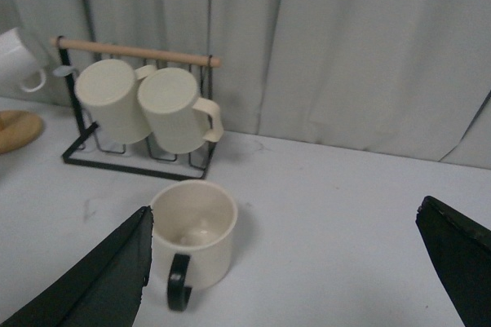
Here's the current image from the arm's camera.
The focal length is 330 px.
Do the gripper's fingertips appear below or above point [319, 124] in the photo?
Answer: The gripper's fingertips appear below point [319, 124] in the photo.
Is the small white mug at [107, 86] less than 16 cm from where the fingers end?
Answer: No.
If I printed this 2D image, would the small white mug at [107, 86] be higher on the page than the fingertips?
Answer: Yes.
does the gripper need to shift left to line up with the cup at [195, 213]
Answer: Yes.
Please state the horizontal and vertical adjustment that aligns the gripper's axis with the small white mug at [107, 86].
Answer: Move the gripper 17.9 cm to the left and 7.8 cm down.
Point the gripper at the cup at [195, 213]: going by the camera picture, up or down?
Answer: Down, toward the cup at [195, 213].
